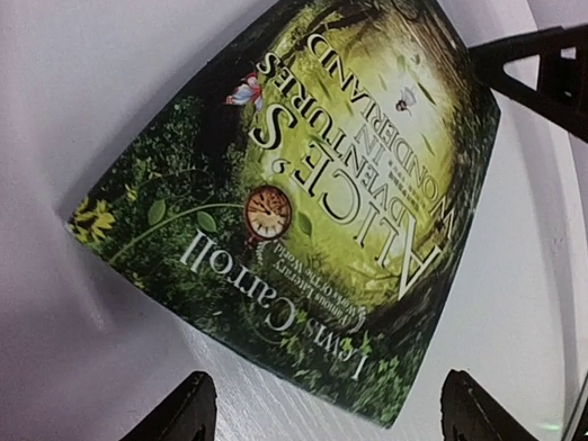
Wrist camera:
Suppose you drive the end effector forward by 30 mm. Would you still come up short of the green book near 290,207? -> Yep.
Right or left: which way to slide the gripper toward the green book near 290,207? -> left
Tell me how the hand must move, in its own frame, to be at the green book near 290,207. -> Left 15 mm, then up 30 mm, then forward 48 mm.
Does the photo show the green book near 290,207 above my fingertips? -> Yep.
